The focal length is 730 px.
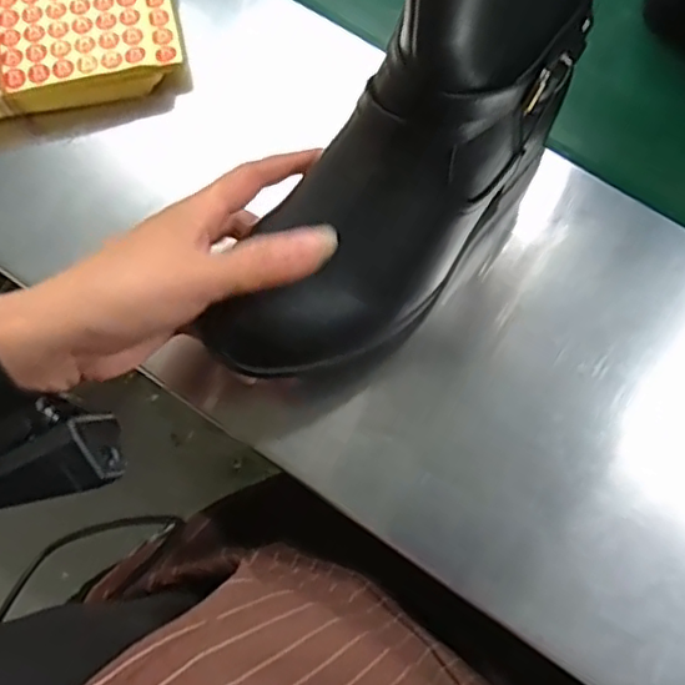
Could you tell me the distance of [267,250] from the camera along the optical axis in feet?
1.034

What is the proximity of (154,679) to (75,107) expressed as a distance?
352 millimetres

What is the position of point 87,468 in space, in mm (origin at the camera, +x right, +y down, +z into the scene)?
(-107, 53, 323)

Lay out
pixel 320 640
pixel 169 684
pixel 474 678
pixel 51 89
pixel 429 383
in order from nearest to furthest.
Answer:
pixel 169 684, pixel 320 640, pixel 474 678, pixel 51 89, pixel 429 383

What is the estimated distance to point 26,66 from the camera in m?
0.439

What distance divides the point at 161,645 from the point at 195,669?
0.50 inches

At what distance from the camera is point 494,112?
1.029ft

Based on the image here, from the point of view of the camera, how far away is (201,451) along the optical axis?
1.201 meters

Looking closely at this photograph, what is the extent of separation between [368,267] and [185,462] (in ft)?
2.987

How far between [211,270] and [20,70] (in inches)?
8.79

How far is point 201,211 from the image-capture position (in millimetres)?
346

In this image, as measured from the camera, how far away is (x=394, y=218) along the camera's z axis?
344mm

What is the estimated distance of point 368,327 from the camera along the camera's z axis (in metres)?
0.371

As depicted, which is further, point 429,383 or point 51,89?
point 429,383

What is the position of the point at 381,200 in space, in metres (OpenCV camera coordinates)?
(0.019, -0.067, 0.338)

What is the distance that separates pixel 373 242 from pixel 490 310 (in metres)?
0.350

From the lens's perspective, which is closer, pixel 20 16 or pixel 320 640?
pixel 320 640

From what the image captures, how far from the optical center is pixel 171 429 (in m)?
1.192

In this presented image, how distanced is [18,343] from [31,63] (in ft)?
0.721

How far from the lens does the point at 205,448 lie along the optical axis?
3.941 ft

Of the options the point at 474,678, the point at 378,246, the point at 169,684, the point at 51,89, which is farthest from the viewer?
the point at 51,89

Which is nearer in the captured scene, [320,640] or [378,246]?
[320,640]

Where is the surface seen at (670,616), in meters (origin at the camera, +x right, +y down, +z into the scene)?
(0.166, 0.138, 0.356)
